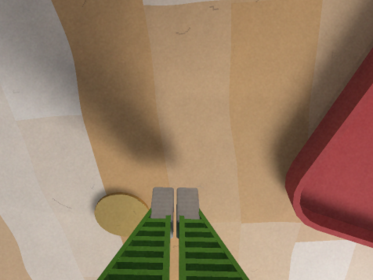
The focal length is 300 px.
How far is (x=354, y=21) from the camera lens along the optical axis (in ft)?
0.328

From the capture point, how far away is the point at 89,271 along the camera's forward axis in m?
0.159

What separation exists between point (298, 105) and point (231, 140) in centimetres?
2.7

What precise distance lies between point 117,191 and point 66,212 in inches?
1.15

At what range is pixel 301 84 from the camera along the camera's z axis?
109 mm

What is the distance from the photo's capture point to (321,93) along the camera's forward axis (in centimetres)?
11.1

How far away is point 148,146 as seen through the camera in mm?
121

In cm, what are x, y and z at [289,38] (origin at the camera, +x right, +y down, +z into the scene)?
(3.3, -3.2, 10.2)

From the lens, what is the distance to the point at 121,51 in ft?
0.339

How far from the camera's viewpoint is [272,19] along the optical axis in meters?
0.099

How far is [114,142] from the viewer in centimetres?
12.0

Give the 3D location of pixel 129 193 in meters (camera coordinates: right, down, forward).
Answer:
(-0.025, 0.024, 0.133)

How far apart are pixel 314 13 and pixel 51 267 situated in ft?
0.548

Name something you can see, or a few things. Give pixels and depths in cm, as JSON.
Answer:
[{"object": "coin", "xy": [120, 212], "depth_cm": 13.6}]
